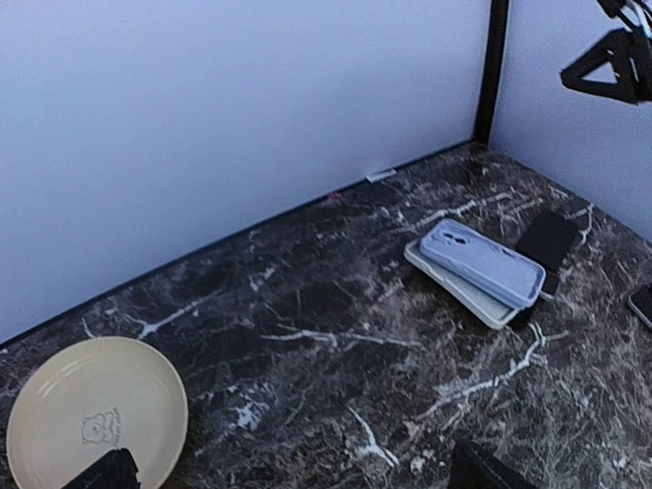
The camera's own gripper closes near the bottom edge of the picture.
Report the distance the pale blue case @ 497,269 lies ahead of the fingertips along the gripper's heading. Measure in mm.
roughly 313 mm
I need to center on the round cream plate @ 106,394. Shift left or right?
left
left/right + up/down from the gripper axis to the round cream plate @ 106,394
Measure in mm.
left: 186 mm; down: 171 mm
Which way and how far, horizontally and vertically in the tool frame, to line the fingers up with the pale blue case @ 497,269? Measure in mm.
right: 247 mm; down: 77 mm
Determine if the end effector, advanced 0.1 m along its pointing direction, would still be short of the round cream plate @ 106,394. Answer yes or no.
yes
